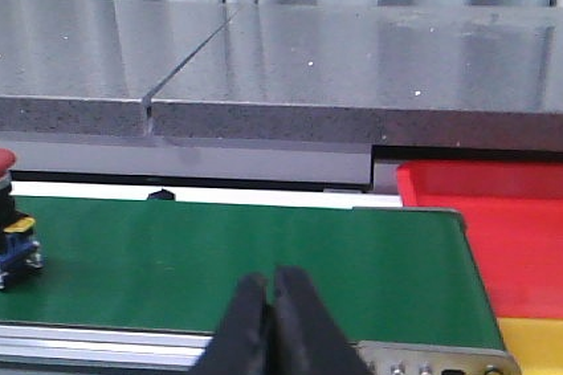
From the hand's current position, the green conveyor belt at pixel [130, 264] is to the left.
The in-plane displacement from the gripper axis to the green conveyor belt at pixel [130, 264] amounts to 0.089 m left and 0.142 m down.
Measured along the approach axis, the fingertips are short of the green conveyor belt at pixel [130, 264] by 0.256 m.
